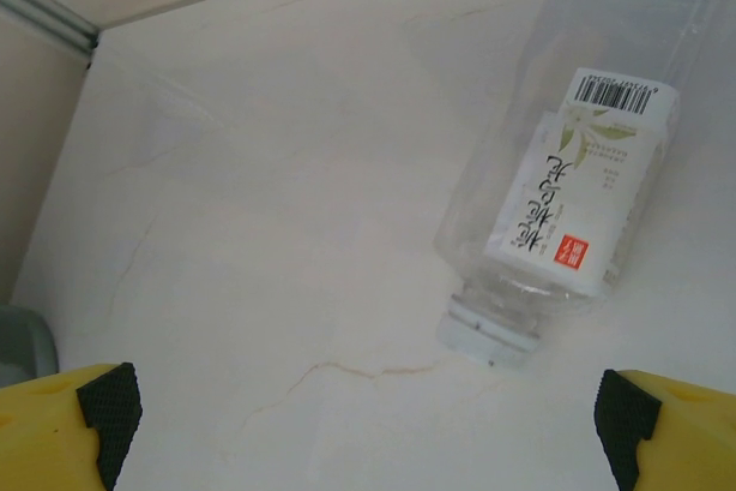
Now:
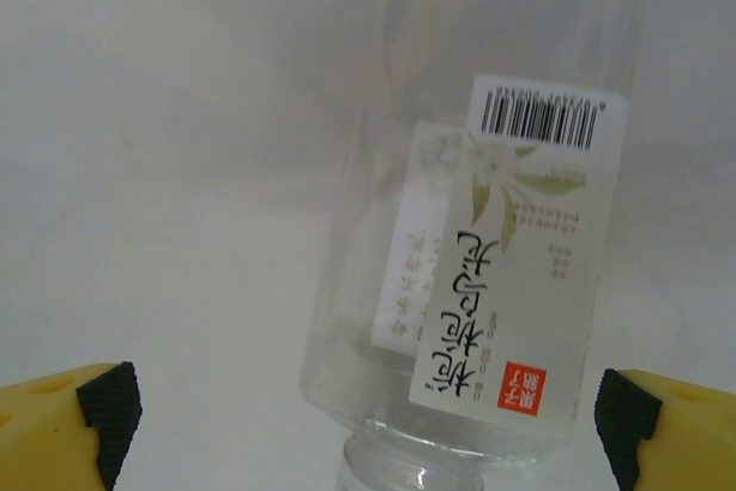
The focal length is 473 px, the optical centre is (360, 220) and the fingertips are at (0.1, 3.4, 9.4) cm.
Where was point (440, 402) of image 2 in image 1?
[518, 253]
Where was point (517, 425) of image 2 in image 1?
[564, 274]
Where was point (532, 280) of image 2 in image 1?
[590, 188]
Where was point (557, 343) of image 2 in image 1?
[599, 228]
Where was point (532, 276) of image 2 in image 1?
[590, 186]
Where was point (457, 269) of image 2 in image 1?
[543, 177]
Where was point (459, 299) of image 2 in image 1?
[541, 194]
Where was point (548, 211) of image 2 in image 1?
[607, 148]
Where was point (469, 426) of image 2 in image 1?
[533, 272]
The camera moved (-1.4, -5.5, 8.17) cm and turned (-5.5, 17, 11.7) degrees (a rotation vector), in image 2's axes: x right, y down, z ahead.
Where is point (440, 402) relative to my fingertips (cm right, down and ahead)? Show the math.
Same point in image 1: (518, 253)
Lens distortion: small
Corrected for the turn = (518, 253) rotated by (5.5, -17, -11.7) degrees = (372, 190)
Parallax in y = 190 - 402 = -212 px
Pixels from centre = 190 - 220 = -30 px
Depth = (focal length · move down - pixels from centre · move ahead) / parallax = (473 · (-5.5) - (-30) · 8.17) / (-212) = (-2601.5 - (-245.1)) / (-212) = -2356.4 / (-212) = 11.1 cm
Right of the camera = (x - centre x) · depth / focal length = (440 - 360) · 11.1 / 473 = 1.9 cm
Down from the camera = (y - centre y) · depth / focal length = (402 - 220) · 11.1 / 473 = 4.3 cm
From the fingertips = (right, down, depth) - fingertips = (1.9, 4.3, 11.1) - (0.1, 3.4, 9.4) = (1.8, 0.9, 1.7) cm
Between the fingers? maybe
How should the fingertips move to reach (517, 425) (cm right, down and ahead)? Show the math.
Same point in image 1: (564, 274)
Lens distortion: small
Corrected for the turn = (564, 274) rotated by (5.5, -17, -11.7) degrees = (414, 201)
Parallax in y = 201 - 425 = -224 px
Pixels from centre = 201 - 220 = -19 px
Depth = (focal length · move down - pixels from centre · move ahead) / parallax = (473 · (-5.5) - (-19) · 8.17) / (-224) = (-2601.5 - (-155.23)) / (-224) = -2446.27 / (-224) = 10.9 cm
Right of the camera = (x - centre x) · depth / focal length = (517 - 360) · 10.9 / 473 = 3.6 cm
Down from the camera = (y - centre y) · depth / focal length = (425 - 220) · 10.9 / 473 = 4.7 cm
From the fingertips = (right, down, depth) - fingertips = (3.6, 4.7, 10.9) - (0.1, 3.4, 9.4) = (3.5, 1.3, 1.5) cm
Between the fingers? no
